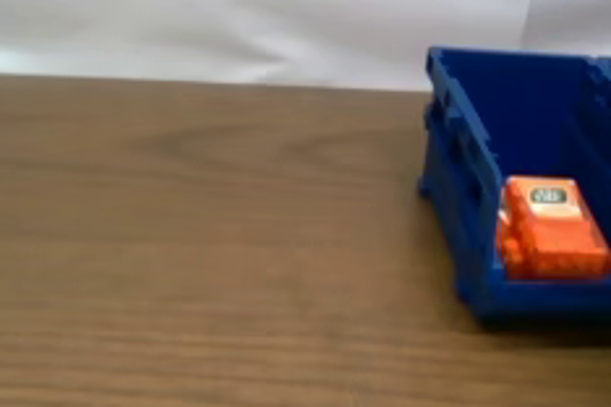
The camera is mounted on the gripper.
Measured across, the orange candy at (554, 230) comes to 4.0 centimeters.
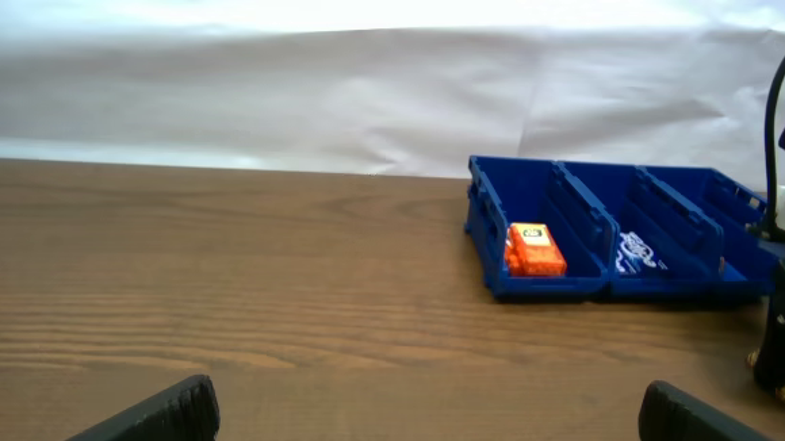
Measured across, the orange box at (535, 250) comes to 4.2 centimeters.
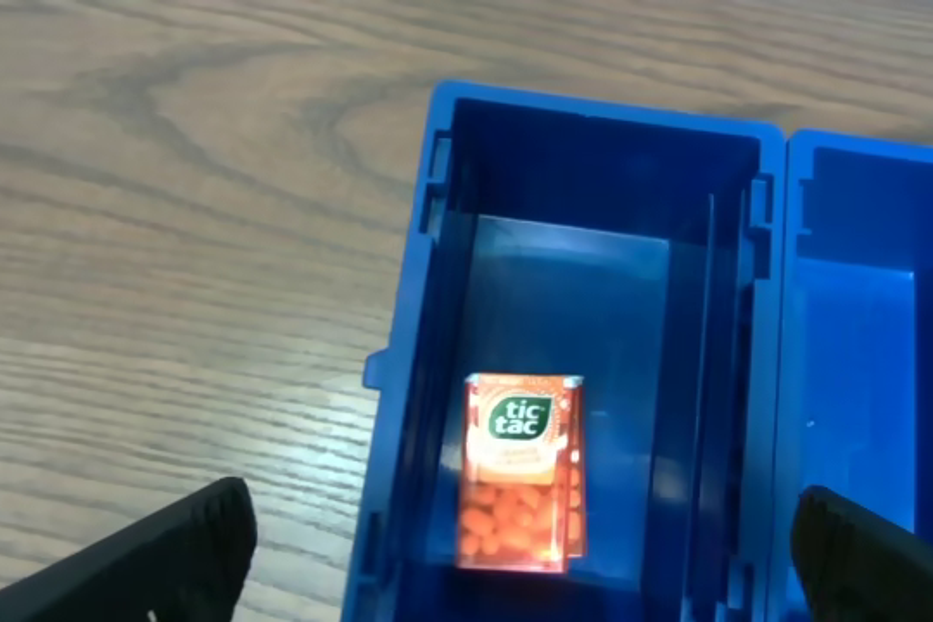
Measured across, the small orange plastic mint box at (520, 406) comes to 3.3 centimeters.
